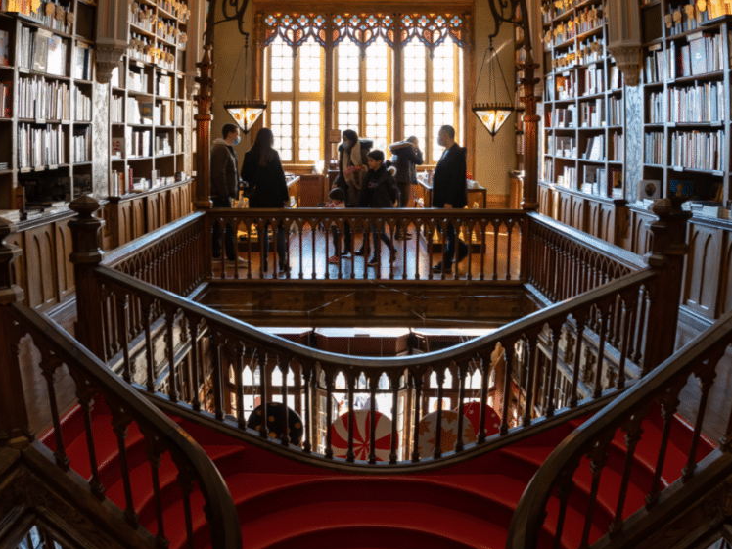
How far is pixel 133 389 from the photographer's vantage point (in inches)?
107

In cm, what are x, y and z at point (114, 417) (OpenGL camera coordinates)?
(-92, -52, -274)

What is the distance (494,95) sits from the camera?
13475 mm

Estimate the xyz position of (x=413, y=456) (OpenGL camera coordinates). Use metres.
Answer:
(0.26, -0.99, -4.05)

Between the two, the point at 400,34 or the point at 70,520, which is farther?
the point at 400,34

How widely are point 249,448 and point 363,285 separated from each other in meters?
2.96

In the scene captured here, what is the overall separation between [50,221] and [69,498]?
3688mm

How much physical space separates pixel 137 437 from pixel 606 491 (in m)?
2.38

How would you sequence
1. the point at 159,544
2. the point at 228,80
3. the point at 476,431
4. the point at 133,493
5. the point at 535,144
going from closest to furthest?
the point at 159,544 → the point at 133,493 → the point at 476,431 → the point at 535,144 → the point at 228,80

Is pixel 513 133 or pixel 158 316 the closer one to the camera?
pixel 158 316

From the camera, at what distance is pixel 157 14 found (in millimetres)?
9574

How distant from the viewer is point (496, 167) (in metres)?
13.5

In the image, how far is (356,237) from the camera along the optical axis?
9350mm

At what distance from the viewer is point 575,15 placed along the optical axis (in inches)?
378

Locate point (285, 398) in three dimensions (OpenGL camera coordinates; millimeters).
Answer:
(-426, -657, -3950)

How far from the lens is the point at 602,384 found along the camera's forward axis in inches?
181

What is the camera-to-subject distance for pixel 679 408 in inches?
150

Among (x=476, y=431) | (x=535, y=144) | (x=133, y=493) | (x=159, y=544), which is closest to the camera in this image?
(x=159, y=544)

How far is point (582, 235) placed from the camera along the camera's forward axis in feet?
17.5

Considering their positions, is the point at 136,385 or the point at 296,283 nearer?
the point at 136,385

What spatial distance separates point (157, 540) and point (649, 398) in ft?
6.11

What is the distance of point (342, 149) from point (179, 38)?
3.79 metres

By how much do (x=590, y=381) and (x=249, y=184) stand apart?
410 cm
